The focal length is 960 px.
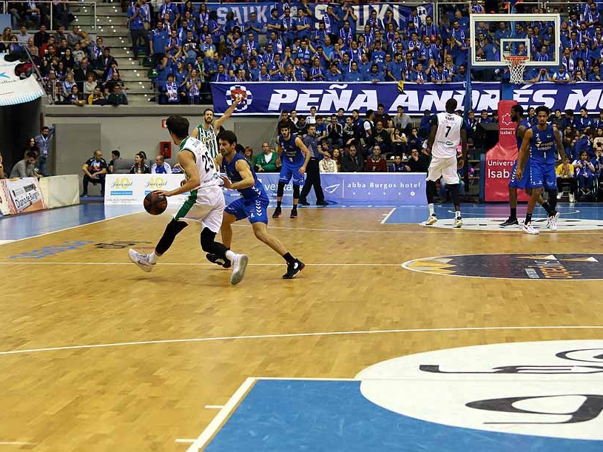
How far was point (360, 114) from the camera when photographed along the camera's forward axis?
1064 inches

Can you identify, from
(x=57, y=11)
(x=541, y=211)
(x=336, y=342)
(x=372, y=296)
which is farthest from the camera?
(x=57, y=11)

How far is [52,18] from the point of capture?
30111 mm

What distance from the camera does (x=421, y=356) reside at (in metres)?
6.43

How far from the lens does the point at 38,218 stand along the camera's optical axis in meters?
19.6

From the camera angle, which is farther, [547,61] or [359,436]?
[547,61]

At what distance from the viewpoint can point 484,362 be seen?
20.3 ft

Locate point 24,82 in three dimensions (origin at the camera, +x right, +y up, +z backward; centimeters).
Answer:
(-809, 419, -2775)

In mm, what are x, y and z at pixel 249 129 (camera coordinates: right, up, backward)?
(-1525, 2853, -28133)

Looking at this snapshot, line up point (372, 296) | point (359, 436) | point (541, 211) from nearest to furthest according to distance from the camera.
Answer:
point (359, 436) < point (372, 296) < point (541, 211)

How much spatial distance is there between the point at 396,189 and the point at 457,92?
4.04 meters

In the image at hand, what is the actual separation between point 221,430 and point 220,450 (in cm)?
33

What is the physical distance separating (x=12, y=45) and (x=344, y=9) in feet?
33.5

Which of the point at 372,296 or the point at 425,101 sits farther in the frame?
the point at 425,101

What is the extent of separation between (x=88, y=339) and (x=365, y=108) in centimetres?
2051

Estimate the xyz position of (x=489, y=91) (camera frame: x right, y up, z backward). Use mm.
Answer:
(5159, 3697, -26373)

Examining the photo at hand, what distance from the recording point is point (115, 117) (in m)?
28.6

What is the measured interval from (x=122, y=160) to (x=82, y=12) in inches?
268

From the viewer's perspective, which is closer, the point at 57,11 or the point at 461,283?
the point at 461,283

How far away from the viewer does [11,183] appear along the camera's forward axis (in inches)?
821

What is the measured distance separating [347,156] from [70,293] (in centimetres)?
1624

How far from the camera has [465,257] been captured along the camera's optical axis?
1216 centimetres

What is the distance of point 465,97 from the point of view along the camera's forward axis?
26.0 m
